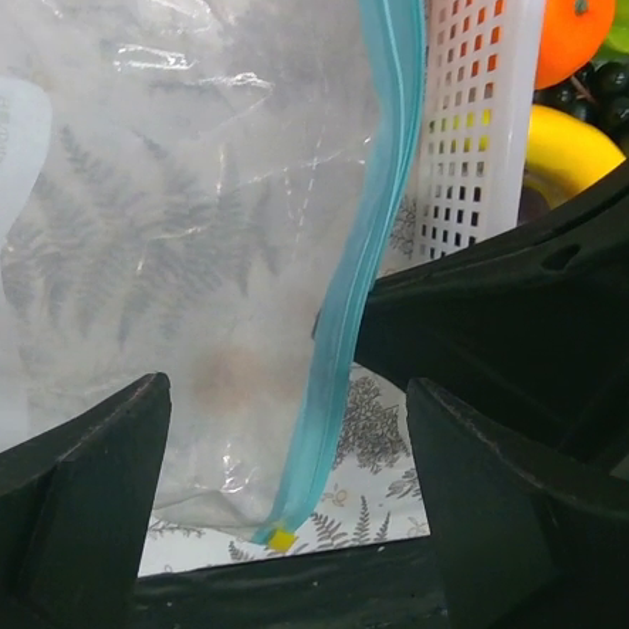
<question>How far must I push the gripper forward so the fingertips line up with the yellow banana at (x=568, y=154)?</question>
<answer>18.0 cm</answer>
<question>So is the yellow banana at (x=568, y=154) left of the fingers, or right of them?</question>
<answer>right</answer>
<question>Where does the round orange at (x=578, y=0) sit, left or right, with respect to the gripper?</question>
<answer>right</answer>
